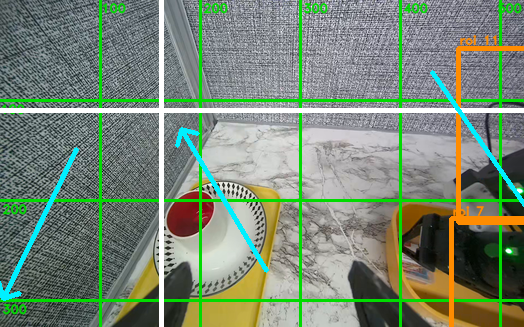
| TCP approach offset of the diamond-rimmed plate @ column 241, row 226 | 0.210 metres. |
